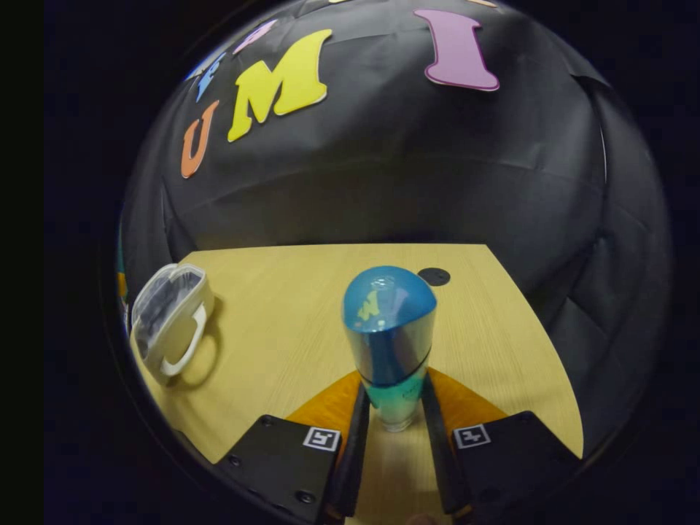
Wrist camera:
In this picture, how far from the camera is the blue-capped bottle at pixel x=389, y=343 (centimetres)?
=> 7.3 cm
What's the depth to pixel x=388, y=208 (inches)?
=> 19.7 in
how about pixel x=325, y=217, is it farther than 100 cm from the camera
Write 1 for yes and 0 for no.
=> 0
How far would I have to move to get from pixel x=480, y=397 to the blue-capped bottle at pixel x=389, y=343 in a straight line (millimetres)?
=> 72 mm
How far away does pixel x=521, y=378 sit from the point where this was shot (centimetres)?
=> 16.9 cm
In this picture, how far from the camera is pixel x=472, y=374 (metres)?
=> 0.197 m
